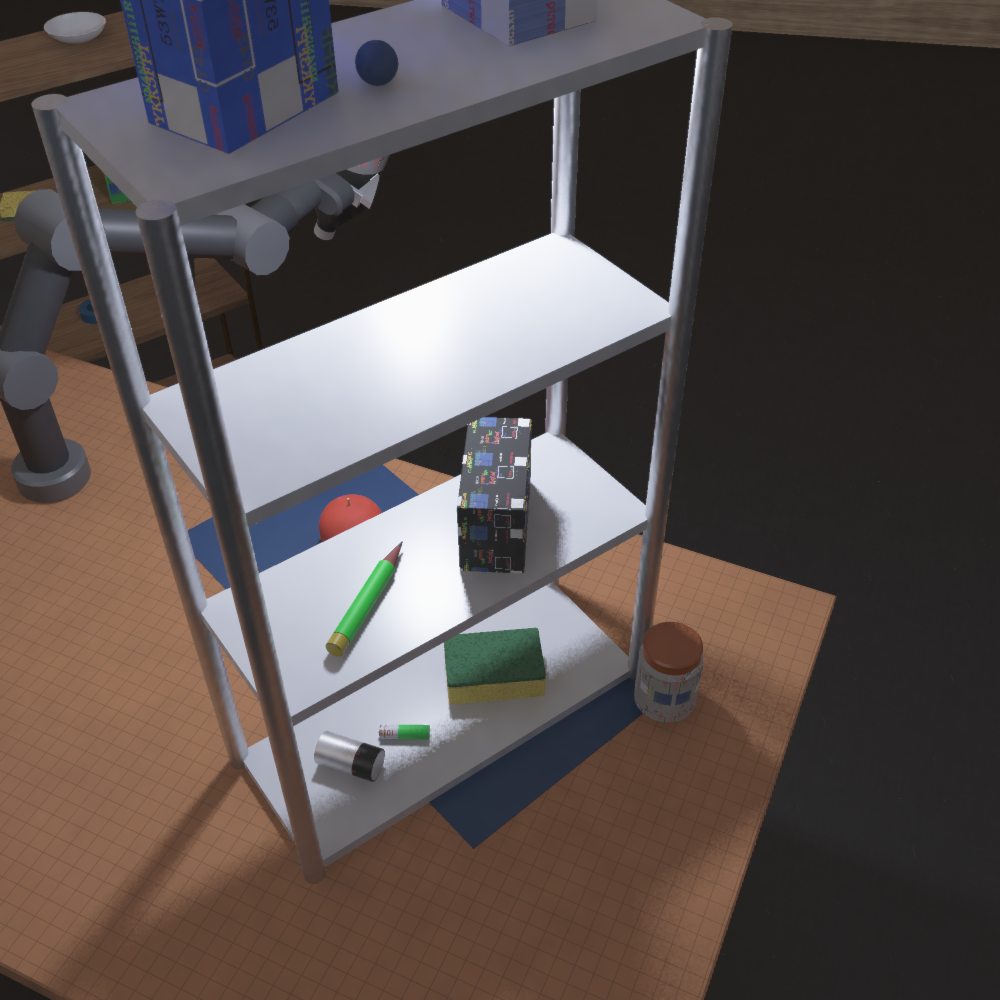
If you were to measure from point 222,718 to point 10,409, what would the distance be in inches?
19.83

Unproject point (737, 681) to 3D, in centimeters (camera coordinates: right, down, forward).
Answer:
(25.2, 19.2, 123.5)

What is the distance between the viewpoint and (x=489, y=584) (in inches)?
39.99

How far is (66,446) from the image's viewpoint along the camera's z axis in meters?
1.439

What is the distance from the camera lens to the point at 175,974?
1.014 m

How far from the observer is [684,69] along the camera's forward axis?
370.7cm

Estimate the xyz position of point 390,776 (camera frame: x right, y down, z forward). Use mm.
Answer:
(-107, 270, 1139)

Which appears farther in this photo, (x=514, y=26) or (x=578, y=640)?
(x=578, y=640)

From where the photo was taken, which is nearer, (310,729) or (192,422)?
(192,422)

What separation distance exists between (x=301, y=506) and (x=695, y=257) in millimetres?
703

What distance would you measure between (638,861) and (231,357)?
1.826 metres

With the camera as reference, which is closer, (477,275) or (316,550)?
(477,275)

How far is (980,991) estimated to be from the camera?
1610mm

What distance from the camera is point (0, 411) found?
1562mm

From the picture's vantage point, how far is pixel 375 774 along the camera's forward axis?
44.43 inches

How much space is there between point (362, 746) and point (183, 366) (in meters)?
0.568

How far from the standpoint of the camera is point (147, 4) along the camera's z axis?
0.605 m

